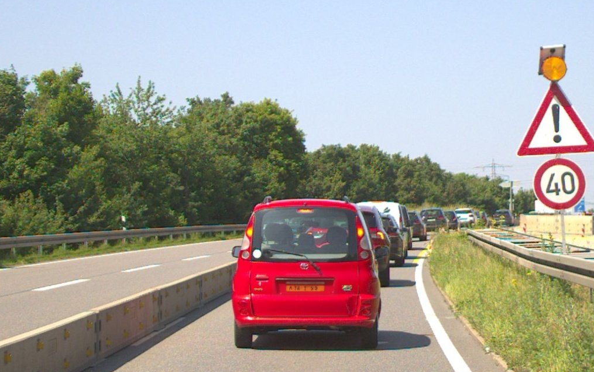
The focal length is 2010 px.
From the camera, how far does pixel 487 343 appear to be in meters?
23.3

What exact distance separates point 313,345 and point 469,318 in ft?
19.8

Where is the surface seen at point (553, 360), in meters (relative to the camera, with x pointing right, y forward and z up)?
(2.26, 17.56, -1.52)

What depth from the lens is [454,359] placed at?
20.6 metres

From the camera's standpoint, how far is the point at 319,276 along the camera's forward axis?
2163 centimetres

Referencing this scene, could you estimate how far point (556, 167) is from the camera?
27.7 meters

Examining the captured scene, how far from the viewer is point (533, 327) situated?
67.8 feet

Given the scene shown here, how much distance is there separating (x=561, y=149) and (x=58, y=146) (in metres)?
53.9

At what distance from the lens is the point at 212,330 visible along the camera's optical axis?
2542 cm

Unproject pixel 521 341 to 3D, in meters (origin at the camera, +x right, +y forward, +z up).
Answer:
(2.32, 20.66, -1.60)

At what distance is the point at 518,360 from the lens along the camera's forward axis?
19738mm

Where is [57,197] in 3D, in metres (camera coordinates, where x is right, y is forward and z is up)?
(-9.29, 78.31, -0.45)

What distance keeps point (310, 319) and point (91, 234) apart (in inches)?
1851

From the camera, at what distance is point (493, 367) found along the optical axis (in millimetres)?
19577

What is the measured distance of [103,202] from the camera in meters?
78.7
